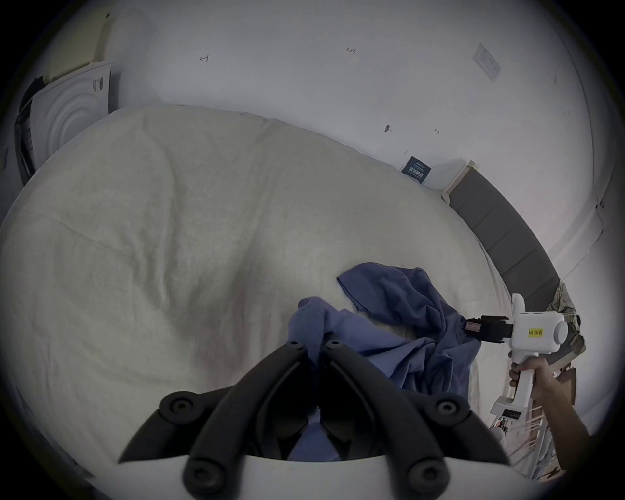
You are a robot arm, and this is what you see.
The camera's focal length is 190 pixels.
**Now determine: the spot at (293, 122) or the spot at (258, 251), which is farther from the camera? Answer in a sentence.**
Of the spot at (293, 122) and the spot at (258, 251), the one with the larger depth is the spot at (293, 122).

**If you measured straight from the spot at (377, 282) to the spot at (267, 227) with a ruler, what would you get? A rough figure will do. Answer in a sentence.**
The spot at (377, 282) and the spot at (267, 227) are 197 mm apart.

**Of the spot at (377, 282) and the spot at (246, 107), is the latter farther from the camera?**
Yes.

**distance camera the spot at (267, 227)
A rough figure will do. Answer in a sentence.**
Measured from the camera, the spot at (267, 227) is 285 mm away.

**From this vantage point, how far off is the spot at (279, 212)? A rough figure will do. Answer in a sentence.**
The depth of the spot at (279, 212) is 316 mm.

